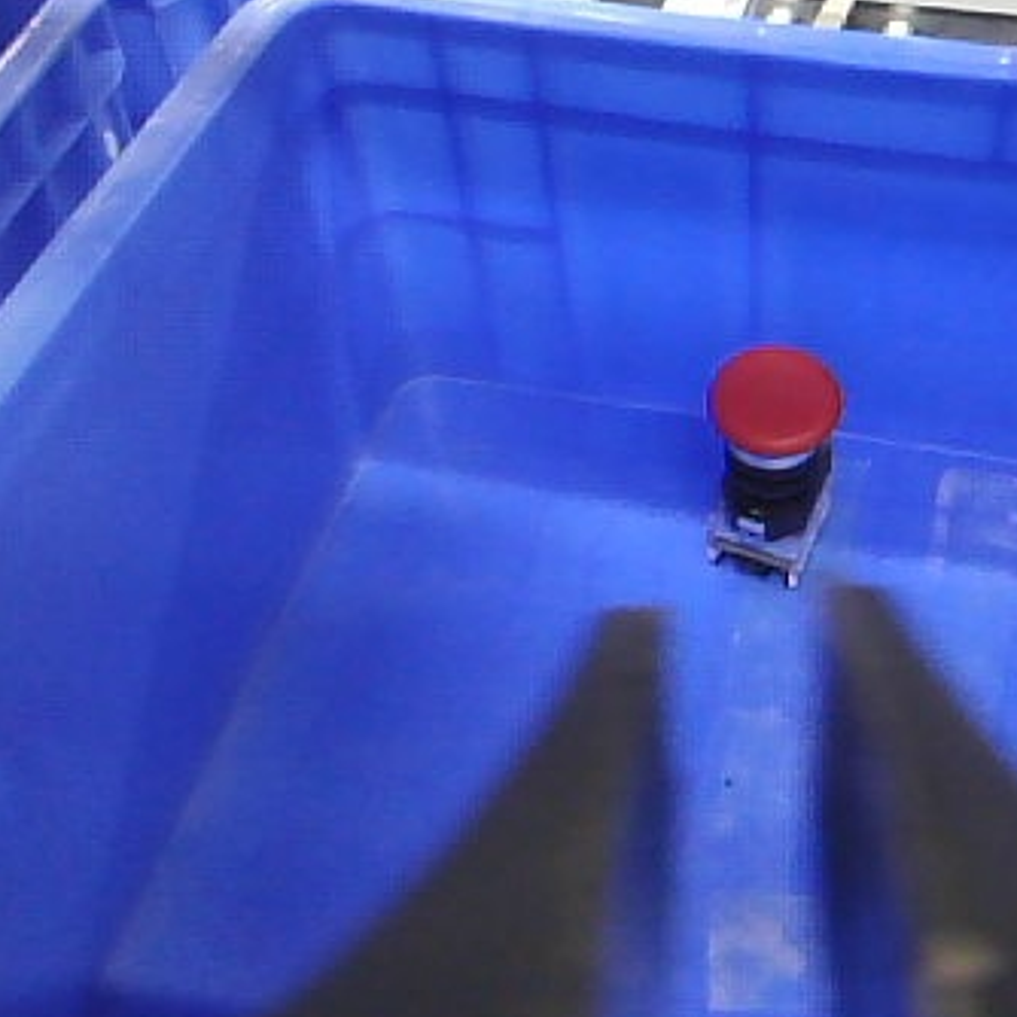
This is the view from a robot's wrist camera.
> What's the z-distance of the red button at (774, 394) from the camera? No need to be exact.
Somewhere near 43cm.
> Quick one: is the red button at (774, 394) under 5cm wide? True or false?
True.
